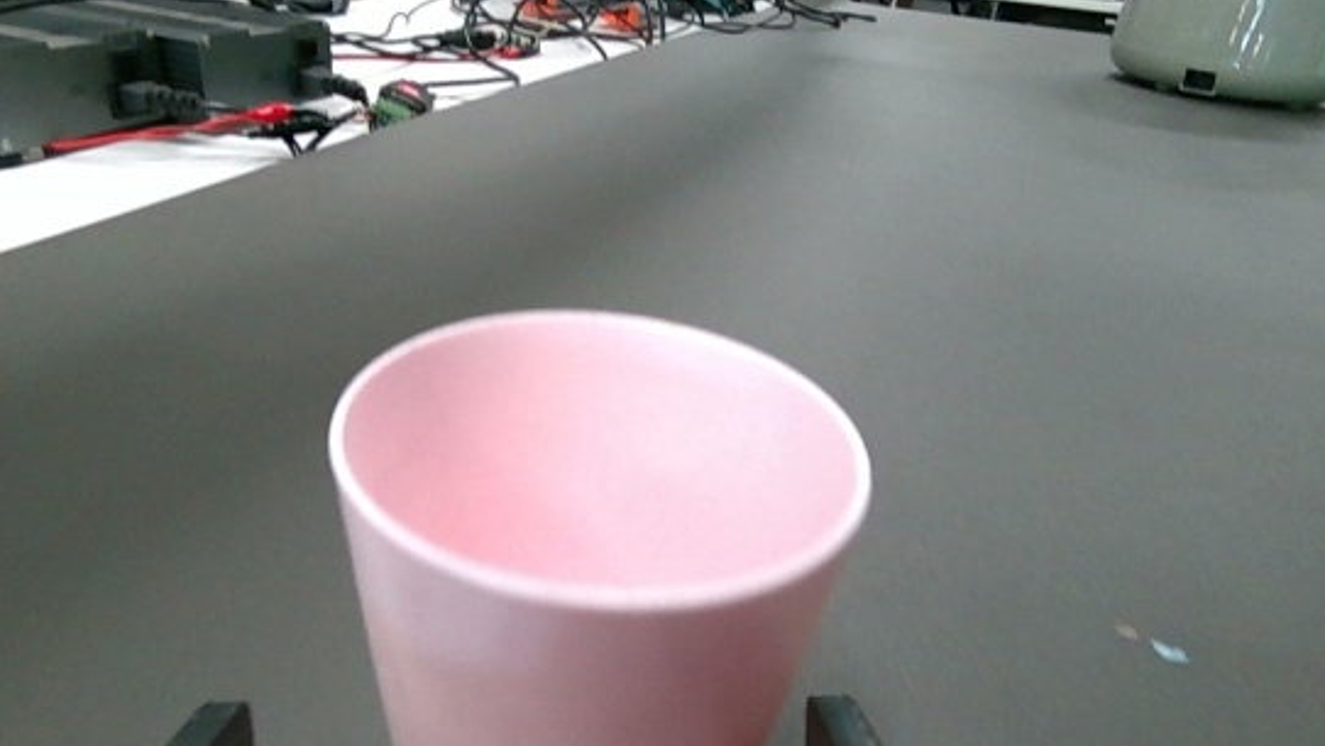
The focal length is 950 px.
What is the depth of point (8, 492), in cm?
24.5
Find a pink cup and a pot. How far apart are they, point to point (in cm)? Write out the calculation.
Pink cup: at (605, 505), depth ≈ 17.0 cm
Pot: at (1247, 13), depth ≈ 92.8 cm
Gap across the image ≈ 76.0 cm
Depth gap = 92.8 − 17.0 = 75.8 cm
Total distance = √(gap across the image² + depth gap²) = √(76.0² + 75.8²) = 107.3 cm
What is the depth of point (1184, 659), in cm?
22.3
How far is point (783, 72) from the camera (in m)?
0.93
